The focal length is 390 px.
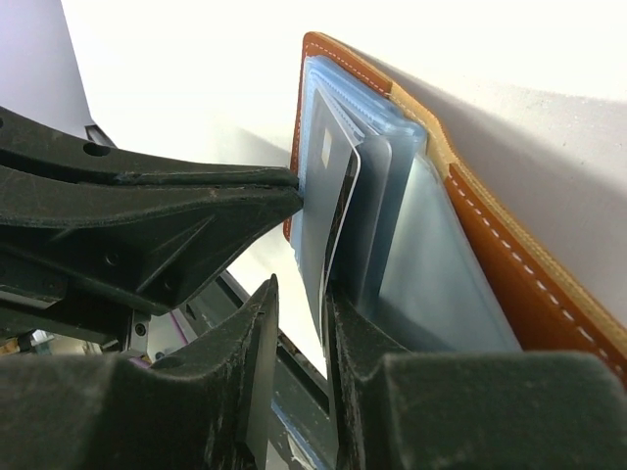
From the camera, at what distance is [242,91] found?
0.200 meters

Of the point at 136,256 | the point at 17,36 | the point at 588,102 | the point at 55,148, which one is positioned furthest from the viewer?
the point at 17,36

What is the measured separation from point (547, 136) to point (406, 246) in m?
0.044

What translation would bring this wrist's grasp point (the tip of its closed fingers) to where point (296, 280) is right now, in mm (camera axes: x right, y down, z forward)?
(-5, 5, 69)

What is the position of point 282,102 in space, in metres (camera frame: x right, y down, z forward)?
(-0.015, -0.062, 0.175)

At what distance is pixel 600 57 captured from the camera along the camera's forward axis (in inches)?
3.15

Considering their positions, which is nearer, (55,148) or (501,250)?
(501,250)

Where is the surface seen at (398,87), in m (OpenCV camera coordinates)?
(0.024, -0.044, 0.112)

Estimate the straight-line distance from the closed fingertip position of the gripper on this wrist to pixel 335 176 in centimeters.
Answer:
4.7

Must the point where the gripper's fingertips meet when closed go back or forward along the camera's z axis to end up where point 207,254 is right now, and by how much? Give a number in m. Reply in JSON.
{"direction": "forward", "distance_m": 0.020}

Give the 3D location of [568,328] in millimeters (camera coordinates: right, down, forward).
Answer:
(52, 19, 78)

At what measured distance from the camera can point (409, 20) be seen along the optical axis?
0.112 m

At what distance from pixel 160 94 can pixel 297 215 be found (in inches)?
7.86

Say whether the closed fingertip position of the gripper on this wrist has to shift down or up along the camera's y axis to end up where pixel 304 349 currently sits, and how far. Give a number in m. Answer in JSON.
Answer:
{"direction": "down", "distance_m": 0.050}

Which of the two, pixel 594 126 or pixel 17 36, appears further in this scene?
pixel 17 36

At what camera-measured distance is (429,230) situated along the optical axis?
100 mm

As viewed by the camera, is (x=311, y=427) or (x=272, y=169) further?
(x=311, y=427)

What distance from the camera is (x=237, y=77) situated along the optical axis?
20.0cm

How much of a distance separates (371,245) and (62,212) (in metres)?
0.101

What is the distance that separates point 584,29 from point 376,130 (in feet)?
0.161

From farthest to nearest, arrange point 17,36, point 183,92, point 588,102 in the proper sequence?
1. point 17,36
2. point 183,92
3. point 588,102

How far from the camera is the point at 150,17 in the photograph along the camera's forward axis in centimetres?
26.8

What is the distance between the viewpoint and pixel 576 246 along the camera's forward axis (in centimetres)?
9.5

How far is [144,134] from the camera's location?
37.3 cm

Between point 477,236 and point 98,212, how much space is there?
0.119m

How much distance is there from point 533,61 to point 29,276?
0.535 feet

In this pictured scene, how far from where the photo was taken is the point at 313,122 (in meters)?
0.140
